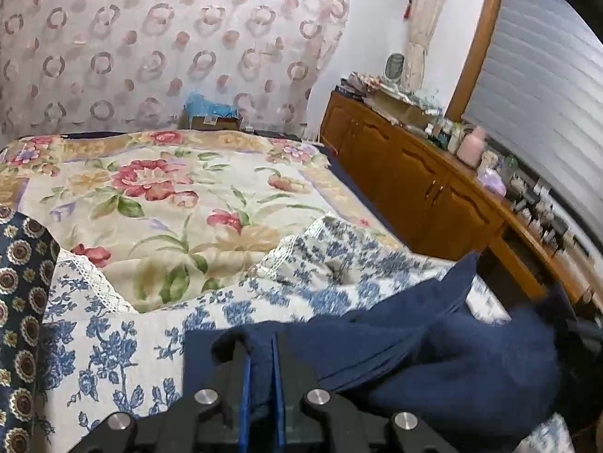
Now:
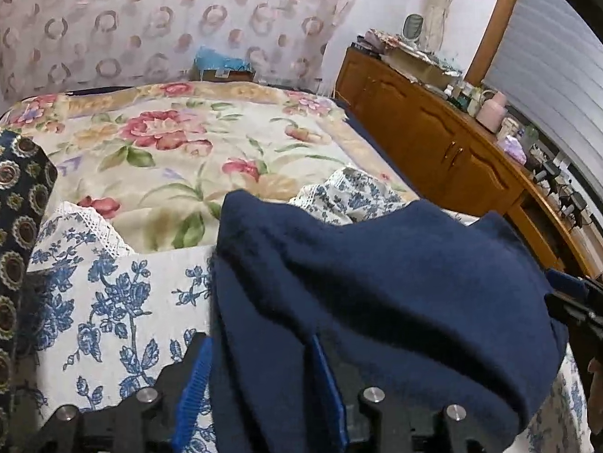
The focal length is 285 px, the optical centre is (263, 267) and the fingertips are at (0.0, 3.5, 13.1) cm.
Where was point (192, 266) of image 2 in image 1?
[170, 327]
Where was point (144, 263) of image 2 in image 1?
[131, 324]
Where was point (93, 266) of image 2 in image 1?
[90, 324]
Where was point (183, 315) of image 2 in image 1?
[162, 367]
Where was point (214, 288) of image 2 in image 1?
[188, 345]
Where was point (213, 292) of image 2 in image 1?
[186, 349]
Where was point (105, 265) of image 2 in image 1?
[100, 324]
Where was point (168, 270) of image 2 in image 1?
[151, 330]
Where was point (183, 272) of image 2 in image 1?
[163, 332]
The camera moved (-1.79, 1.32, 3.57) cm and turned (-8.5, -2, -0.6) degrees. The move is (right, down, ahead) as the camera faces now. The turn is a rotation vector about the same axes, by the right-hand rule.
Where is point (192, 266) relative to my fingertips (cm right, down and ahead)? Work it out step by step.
Match in image 1: (170, 327)
Lens distortion: too large to triangulate
Depth by eye ≈ 15.5 cm
Right of the camera = (x - centre x) * depth / focal length = (192 - 263) * 15.5 / 285 = -3.9 cm
Down from the camera = (y - centre y) * depth / focal length = (266 - 267) * 15.5 / 285 = -0.1 cm
From the fingertips = (right, down, depth) - fingertips = (-3.9, -0.1, 15.5) - (0.0, 3.5, 13.1) = (-3.9, -3.6, 2.4) cm
Between the fingers? no
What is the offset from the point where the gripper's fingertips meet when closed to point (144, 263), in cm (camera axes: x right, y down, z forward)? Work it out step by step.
Match in image 1: (131, 324)
Lens distortion: too large to triangulate
Depth by eye ≈ 14.8 cm
Right of the camera ≈ -6.6 cm
Down from the camera ≈ -0.2 cm
From the fingertips = (right, down, depth) - fingertips = (-6.6, -0.2, 14.8) - (0.0, 3.5, 13.1) = (-6.6, -3.7, 1.7) cm
Between the fingers? no
